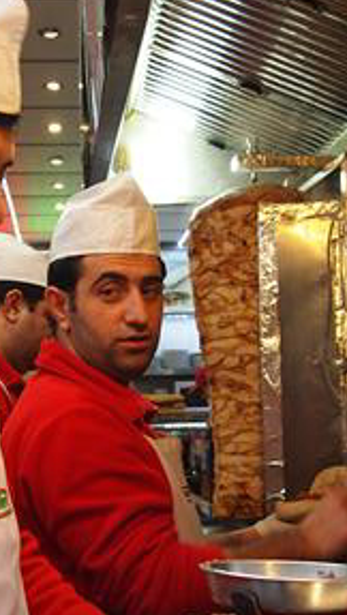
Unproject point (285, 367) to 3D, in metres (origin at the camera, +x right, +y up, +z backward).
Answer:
(0.40, -0.21, -3.62)

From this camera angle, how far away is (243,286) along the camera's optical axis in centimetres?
409

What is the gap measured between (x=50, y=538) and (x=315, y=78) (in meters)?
1.64

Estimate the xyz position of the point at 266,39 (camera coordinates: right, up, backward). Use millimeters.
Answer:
(254, 728, -2854)

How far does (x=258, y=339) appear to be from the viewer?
386 centimetres

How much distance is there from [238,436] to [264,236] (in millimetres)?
809

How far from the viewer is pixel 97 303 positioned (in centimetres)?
271

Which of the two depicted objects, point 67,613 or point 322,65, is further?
point 322,65

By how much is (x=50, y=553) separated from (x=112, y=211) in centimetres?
95

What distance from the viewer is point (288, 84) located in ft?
10.8

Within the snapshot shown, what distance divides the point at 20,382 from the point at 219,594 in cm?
245

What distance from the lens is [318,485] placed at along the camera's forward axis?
342 centimetres

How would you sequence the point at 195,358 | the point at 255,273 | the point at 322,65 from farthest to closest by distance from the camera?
the point at 195,358
the point at 255,273
the point at 322,65

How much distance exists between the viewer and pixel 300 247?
3.61 m

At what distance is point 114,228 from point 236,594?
160 centimetres

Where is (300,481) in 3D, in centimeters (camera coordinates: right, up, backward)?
(45, -62, -359)

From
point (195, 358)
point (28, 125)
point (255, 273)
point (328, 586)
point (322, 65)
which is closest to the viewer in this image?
point (328, 586)

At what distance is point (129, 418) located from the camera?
2500 mm

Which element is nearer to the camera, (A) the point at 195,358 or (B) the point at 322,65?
(B) the point at 322,65

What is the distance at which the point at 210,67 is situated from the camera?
3.19 m

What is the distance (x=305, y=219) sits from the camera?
3.62 metres

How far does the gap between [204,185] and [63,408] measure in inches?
97.1
